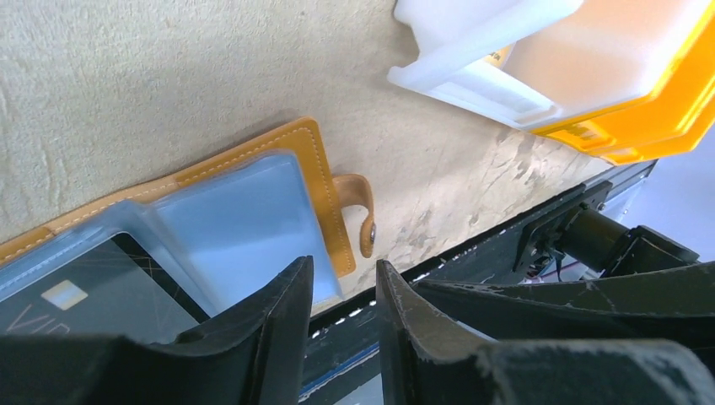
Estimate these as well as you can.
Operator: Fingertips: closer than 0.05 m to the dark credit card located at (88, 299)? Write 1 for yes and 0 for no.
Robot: 0
